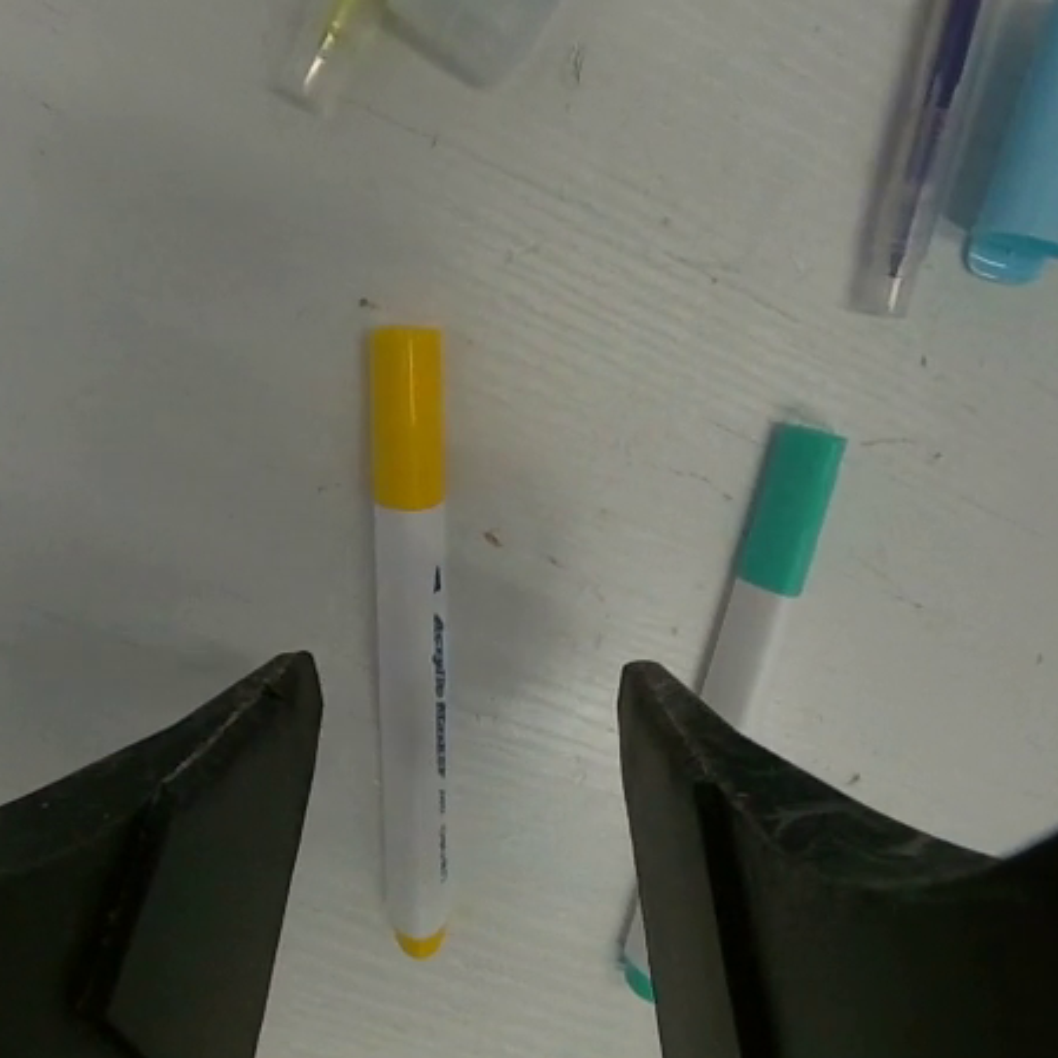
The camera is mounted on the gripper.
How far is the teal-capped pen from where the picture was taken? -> roughly 0.17 m
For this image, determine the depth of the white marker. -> roughly 0.17 m
